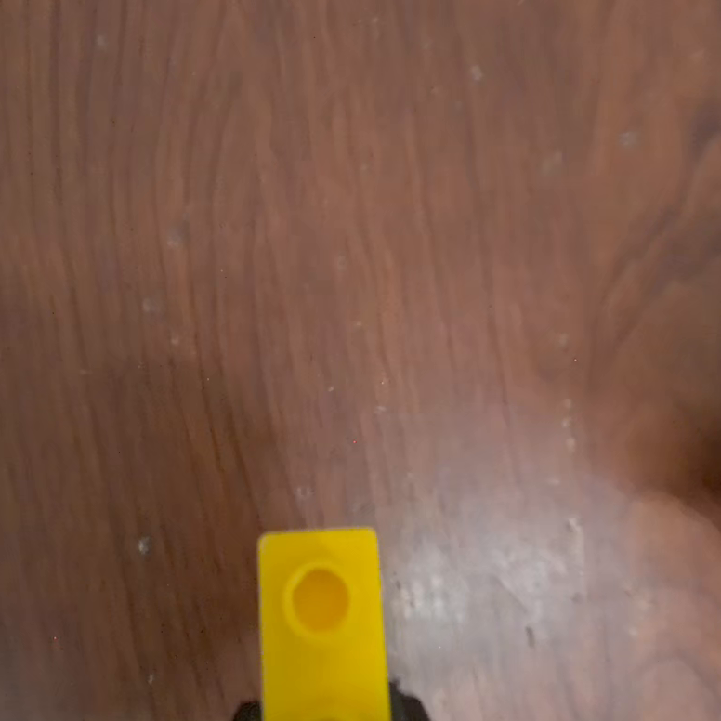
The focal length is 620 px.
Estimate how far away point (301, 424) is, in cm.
12.3
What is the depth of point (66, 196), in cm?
11.4
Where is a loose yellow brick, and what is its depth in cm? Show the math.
Position in the image: (321, 636)
Edges: (262, 677), (388, 670)
Span in the image = √((388 - 262)² + (677 - 670)²) = 126 px
Actual span ≈ 1.5 cm
Depth = focal length × actual span / span in the image = 620 × 1.5 / 126 = 7.4 cm
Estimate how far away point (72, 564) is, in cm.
11.7
